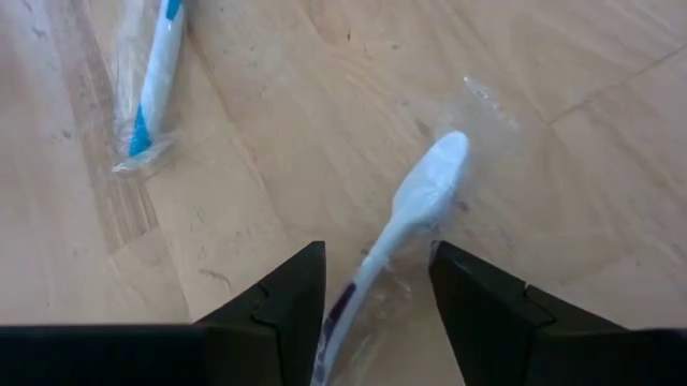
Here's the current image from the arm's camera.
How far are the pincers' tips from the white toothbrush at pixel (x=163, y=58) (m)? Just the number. 0.113
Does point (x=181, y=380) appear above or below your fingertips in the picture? below
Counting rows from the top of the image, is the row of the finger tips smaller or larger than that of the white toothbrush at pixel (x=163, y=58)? larger
